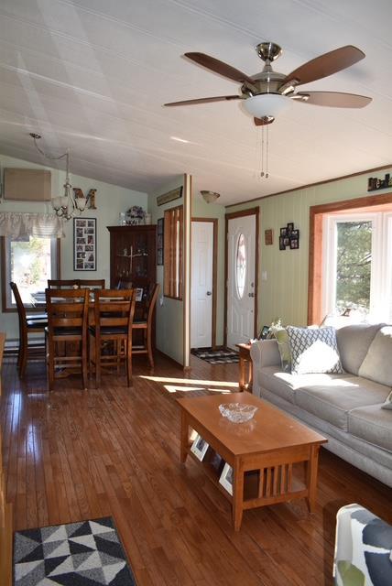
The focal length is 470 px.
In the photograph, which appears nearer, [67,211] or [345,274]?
[345,274]

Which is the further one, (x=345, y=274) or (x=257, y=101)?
(x=345, y=274)

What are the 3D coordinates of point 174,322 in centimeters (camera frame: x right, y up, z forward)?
(-28, -39, 611)

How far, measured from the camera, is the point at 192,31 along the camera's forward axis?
249 cm

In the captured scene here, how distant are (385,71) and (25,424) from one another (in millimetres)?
3585

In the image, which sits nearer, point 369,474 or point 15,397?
point 369,474

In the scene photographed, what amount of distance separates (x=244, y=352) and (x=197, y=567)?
105 inches

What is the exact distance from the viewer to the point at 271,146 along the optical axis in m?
4.09

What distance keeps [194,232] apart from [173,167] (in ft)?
5.59

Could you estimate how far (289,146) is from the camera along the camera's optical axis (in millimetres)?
3996

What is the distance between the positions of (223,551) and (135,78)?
293cm

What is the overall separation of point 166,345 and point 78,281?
58.4 inches

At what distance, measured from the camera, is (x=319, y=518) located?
8.20 feet

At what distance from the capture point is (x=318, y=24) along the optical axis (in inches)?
86.0

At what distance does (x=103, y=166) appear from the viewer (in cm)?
623

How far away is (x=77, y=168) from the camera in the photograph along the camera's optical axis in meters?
6.79

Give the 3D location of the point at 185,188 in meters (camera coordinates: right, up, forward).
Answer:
(-0.13, 1.26, 5.65)

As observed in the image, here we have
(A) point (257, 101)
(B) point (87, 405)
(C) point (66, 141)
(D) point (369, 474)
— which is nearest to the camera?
(A) point (257, 101)

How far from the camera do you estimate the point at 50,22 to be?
9.16ft

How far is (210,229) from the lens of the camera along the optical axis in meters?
7.17

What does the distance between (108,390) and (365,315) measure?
271 centimetres

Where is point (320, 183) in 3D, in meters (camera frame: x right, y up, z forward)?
(1.30, 1.15, 4.93)

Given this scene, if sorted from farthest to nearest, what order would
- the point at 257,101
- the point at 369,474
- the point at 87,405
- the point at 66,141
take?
the point at 66,141 → the point at 87,405 → the point at 369,474 → the point at 257,101
